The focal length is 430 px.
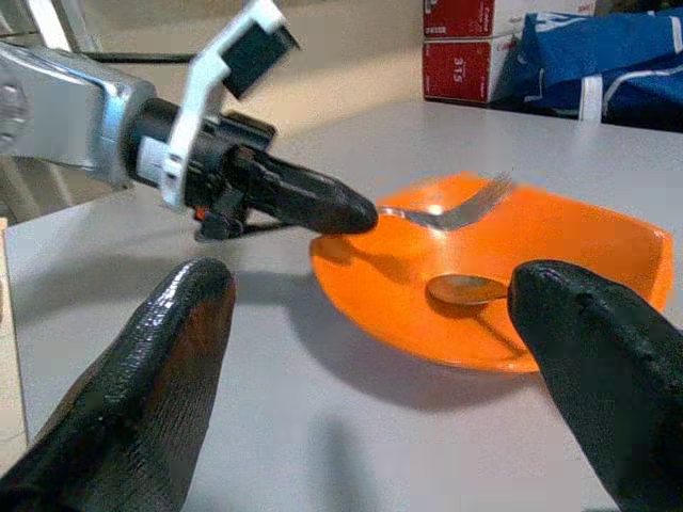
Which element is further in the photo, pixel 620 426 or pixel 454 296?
pixel 454 296

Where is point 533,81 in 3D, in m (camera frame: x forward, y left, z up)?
(0.691, -0.309, 0.273)

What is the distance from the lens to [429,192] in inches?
12.86

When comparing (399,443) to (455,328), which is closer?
(399,443)

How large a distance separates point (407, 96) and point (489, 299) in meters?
0.673

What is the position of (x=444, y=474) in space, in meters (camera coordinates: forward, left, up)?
(0.194, -0.047, -0.100)

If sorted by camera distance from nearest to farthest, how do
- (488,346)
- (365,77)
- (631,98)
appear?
1. (488,346)
2. (631,98)
3. (365,77)

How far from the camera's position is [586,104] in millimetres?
591

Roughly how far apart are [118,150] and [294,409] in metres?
0.167

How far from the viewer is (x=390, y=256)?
0.310 metres

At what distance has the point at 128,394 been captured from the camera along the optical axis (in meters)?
0.059

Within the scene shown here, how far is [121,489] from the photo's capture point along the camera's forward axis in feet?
0.189

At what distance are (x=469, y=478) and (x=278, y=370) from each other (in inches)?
4.79

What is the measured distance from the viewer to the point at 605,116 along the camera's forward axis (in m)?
0.598

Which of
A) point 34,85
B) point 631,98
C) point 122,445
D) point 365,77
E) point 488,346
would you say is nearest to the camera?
point 122,445

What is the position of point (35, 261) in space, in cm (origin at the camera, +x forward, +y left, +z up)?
(43.4, 30.7, -1.0)

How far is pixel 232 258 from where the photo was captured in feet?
1.257

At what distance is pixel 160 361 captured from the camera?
2.56 inches

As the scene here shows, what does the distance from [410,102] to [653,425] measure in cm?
80.7

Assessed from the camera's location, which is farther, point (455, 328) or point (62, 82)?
point (455, 328)

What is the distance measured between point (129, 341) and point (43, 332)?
1.077ft

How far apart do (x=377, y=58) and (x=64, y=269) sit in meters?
0.623

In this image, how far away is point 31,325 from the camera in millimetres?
338
